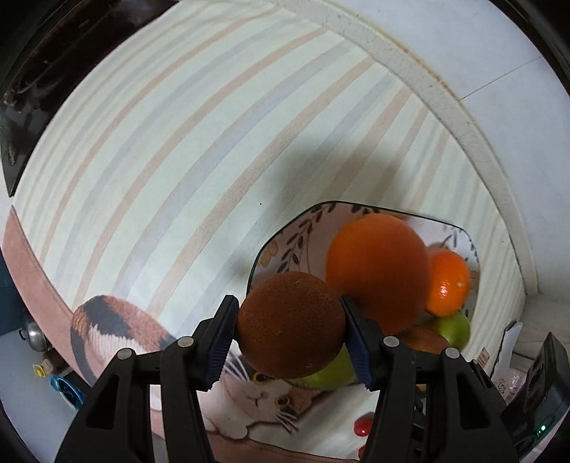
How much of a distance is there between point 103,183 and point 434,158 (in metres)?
0.37

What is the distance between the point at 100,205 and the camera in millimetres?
147

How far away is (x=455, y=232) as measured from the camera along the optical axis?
18.6 centimetres

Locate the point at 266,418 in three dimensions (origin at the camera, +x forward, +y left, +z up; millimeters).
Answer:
(173, 21, -185)

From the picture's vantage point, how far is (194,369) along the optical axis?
64 mm

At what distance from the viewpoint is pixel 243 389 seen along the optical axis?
0.17m

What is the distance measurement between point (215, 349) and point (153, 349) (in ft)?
0.45

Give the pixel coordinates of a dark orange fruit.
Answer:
(290, 324)

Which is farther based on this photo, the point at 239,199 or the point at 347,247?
the point at 239,199

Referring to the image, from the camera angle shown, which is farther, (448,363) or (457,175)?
(457,175)

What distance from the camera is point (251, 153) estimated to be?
0.569ft

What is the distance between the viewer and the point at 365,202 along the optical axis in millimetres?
192

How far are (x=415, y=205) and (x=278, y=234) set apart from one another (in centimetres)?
15.9

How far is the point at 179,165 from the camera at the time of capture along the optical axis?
0.532 feet

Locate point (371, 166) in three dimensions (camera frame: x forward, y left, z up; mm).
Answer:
(194, -83, 74)

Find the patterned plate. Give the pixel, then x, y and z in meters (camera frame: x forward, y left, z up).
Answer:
[274,246], at (0.150, 0.008, -0.003)

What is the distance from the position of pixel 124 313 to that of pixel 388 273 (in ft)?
0.71

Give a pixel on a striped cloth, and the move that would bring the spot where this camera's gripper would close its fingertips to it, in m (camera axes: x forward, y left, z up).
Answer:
[178, 142], offset (0.031, 0.095, 0.122)

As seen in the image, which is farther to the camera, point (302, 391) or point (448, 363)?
point (302, 391)

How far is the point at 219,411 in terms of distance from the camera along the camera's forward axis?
0.539 ft
